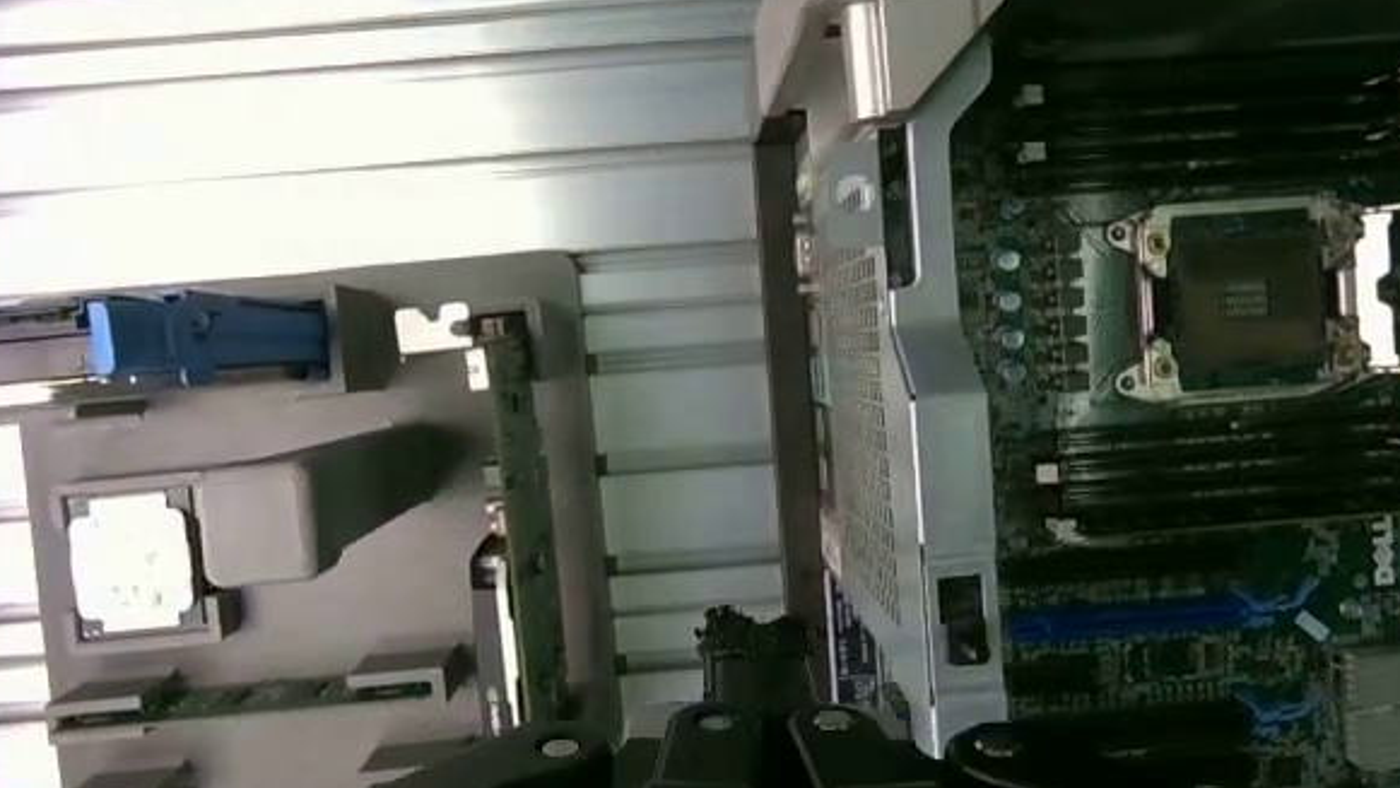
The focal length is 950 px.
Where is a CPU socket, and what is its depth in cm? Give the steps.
Pixel: (1246, 283)
Opposite edges: (1137, 306), (1354, 293)
Size in the image = √((1354 − 1137)² + (306 − 293)²) = 217 px
Physical size ≈ 8.3 cm
Depth = focal length × physical size / size in the image = 950 × 8.3 / 217 = 36.3 cm
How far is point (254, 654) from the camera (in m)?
0.367
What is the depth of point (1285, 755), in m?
0.363
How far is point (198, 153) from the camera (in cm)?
37.2
